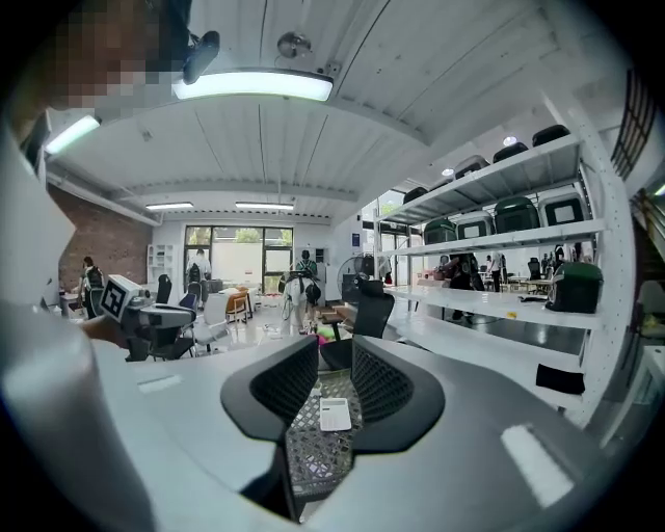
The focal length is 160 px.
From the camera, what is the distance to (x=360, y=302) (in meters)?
1.773

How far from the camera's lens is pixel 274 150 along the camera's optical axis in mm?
1846

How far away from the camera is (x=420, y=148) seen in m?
1.526

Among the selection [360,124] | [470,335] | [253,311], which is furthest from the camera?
[253,311]

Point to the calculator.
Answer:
(336, 414)

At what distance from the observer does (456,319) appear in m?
2.253

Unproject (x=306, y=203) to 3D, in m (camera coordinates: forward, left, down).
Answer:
(3.889, 0.714, -1.486)

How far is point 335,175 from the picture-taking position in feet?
8.477

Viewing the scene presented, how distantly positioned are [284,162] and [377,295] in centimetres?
234.1

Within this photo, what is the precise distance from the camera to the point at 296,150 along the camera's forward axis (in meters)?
1.896

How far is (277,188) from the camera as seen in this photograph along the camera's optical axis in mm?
2757

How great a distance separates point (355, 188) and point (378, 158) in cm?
102.5

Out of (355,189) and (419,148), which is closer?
(419,148)

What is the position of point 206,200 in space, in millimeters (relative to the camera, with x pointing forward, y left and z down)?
(3082, 3141, -1487)

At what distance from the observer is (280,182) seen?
2488mm

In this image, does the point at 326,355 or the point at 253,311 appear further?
the point at 253,311

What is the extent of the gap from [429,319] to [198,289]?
3.713m

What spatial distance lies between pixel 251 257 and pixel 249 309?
1577 mm
